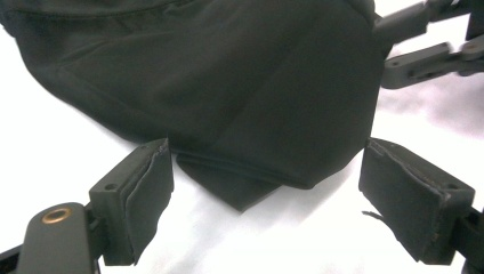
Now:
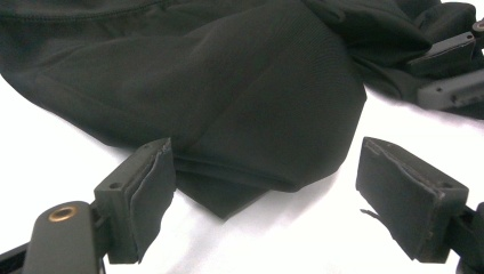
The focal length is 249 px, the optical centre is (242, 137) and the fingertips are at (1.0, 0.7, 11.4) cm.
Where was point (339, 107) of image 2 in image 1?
[352, 106]
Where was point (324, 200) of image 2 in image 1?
[336, 196]
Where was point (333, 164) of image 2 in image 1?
[343, 162]
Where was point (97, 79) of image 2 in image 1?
[118, 74]
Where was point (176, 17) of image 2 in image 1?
[191, 14]
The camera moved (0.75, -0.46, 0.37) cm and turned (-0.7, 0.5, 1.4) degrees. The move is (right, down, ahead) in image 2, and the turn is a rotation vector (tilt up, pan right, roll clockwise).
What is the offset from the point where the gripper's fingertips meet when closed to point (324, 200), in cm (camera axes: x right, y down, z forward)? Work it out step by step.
Match in image 1: (336, 196)
Lens distortion: small
Without the rotation = (336, 196) rotated by (0.7, -0.5, -1.4) degrees = (335, 190)
Parallax in x = 335 - 324 = 11 px
Pixels from centre = 335 - 242 = 93 px
Depth = (focal length * move right - pixels from centre * move ahead) / parallax = (249 * 0.75 - 93 * 0.37) / 11 = (186.75 - 34.41) / 11 = 152.34 / 11 = 13.8 cm
Right of the camera = (x - centre x) * depth / focal length = (324 - 242) * 13.8 / 249 = 4.5 cm
Down from the camera = (y - centre y) * depth / focal length = (200 - 137) * 13.8 / 249 = 3.5 cm
From the fingertips = (right, down, depth) - fingertips = (4.5, 3.5, 13.8) - (1.0, 0.7, 11.4) = (3.5, 2.8, 2.4) cm
If I closed now, would that point be between the fingertips? no
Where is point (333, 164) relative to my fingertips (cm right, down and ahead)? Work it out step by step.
Match in image 1: (343, 162)
Lens distortion: small
Without the rotation = (343, 162) rotated by (0.7, -0.5, -1.4) degrees = (341, 156)
Parallax in x = 341 - 333 = 8 px, too small to triangulate
Depth: about 12.0 cm
Right of the camera = (x - centre x) * depth / focal length = (333 - 242) * 12.0 / 249 = 4.4 cm
Down from the camera = (y - centre y) * depth / focal length = (164 - 137) * 12.0 / 249 = 1.3 cm
From the fingertips = (right, down, depth) - fingertips = (4.4, 1.3, 12.0) - (1.0, 0.7, 11.4) = (3.4, 0.6, 0.6) cm
If I closed now, would that point be between the fingertips? maybe
